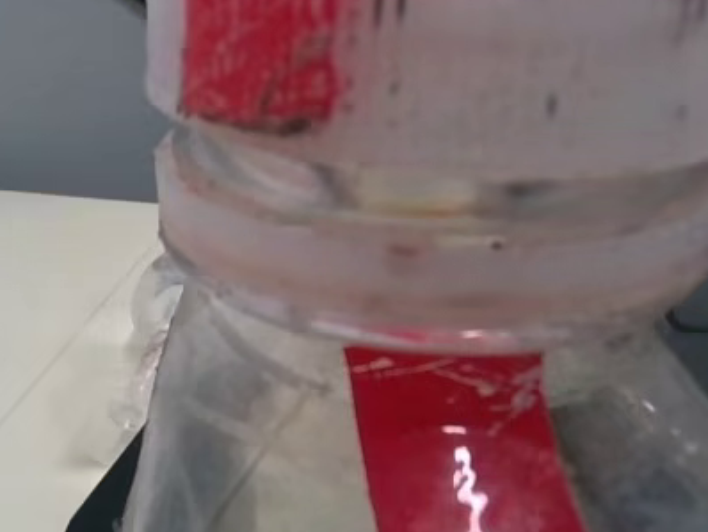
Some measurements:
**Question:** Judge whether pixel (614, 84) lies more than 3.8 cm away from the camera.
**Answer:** yes

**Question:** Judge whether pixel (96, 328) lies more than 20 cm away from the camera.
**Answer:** yes

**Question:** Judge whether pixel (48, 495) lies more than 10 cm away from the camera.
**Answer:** yes

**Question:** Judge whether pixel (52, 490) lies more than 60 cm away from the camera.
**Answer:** no

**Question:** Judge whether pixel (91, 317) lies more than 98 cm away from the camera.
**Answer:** no

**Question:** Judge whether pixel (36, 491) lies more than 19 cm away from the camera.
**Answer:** yes

